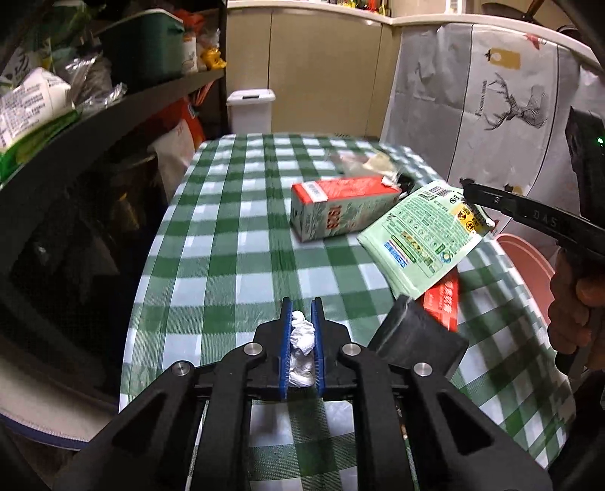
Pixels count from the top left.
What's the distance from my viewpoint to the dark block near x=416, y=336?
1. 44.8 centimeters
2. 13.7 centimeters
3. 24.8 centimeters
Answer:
2. 13.7 centimeters
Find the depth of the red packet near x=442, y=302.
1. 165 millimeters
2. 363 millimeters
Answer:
1. 165 millimeters
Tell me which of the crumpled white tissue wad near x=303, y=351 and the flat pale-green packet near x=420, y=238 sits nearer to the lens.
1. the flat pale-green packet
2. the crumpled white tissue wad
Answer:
2. the crumpled white tissue wad
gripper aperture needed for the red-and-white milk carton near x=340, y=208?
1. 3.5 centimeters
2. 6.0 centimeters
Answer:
2. 6.0 centimeters
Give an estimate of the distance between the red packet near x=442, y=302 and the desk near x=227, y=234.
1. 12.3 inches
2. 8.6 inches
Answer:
2. 8.6 inches
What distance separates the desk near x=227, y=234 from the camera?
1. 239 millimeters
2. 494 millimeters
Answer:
1. 239 millimeters
